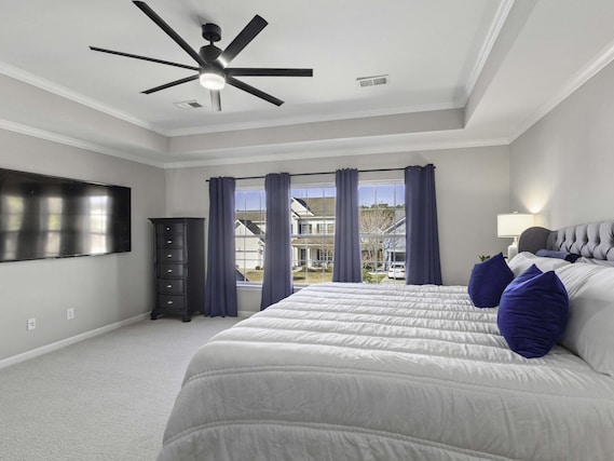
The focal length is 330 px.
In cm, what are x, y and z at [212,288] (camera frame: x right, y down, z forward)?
(-147, 91, 514)

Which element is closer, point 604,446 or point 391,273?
point 604,446

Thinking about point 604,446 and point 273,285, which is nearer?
point 604,446

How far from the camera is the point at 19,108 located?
3116 millimetres

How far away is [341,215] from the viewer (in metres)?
4.63

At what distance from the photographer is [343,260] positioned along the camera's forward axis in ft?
15.1

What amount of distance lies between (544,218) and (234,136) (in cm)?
384

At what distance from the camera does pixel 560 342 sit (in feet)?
4.94

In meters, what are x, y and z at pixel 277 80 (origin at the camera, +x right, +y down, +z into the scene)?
(-0.28, -1.48, 3.25)

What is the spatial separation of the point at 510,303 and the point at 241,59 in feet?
9.22

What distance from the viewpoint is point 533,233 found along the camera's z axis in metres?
3.02

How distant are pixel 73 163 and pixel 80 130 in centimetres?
61

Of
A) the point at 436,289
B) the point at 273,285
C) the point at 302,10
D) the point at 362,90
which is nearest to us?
the point at 302,10

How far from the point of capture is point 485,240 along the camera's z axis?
4211 millimetres

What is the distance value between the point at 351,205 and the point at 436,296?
219 cm

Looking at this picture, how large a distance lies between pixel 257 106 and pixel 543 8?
9.57ft

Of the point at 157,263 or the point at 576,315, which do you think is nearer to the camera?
the point at 576,315

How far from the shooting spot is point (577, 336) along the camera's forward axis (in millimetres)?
1370

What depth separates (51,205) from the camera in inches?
149

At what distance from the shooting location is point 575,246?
2383 mm

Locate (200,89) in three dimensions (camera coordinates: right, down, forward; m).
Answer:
(-1.11, -1.48, 3.47)

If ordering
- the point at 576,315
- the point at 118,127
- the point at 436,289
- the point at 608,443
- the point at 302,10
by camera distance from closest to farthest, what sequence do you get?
the point at 608,443 → the point at 576,315 → the point at 302,10 → the point at 436,289 → the point at 118,127

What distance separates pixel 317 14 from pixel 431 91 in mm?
1722
